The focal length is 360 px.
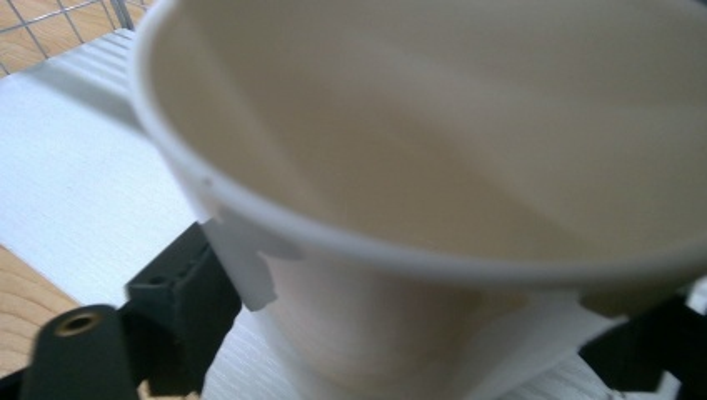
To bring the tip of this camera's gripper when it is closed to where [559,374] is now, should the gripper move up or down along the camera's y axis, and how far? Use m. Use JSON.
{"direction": "down", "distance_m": 0.050}

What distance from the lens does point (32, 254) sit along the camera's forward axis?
143mm

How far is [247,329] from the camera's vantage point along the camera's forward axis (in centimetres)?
12.5

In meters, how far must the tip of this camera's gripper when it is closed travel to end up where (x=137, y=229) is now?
0.107

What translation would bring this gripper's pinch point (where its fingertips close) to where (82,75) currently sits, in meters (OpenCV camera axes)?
(-0.179, -0.085, 0.114)

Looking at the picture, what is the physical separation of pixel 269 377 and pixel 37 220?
0.406 ft

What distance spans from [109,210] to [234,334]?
3.34 inches

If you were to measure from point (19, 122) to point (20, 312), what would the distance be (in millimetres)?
112

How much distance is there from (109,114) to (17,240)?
0.277ft

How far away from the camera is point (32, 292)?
14.9 centimetres

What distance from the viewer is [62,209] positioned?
0.517 ft

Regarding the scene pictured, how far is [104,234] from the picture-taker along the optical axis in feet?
0.490

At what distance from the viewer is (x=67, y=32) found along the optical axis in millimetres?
285

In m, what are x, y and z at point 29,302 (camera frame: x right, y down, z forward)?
(-0.131, 0.042, 0.146)

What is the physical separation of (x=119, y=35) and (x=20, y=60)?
0.068 metres

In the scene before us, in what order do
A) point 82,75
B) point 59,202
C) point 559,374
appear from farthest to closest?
point 82,75
point 59,202
point 559,374

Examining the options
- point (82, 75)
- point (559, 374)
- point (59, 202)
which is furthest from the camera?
point (82, 75)

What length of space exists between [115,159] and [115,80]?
7.6cm

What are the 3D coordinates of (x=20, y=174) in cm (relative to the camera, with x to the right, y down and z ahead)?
(-15.7, -1.2, 17.1)

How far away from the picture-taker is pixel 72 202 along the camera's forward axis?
0.160 metres

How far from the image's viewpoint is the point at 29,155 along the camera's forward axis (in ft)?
0.585

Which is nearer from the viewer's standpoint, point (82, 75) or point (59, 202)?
point (59, 202)

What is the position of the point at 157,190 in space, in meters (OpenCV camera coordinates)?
(-0.089, -0.004, 0.165)

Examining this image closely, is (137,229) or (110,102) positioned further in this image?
(110,102)

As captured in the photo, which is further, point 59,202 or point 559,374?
point 59,202

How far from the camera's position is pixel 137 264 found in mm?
140
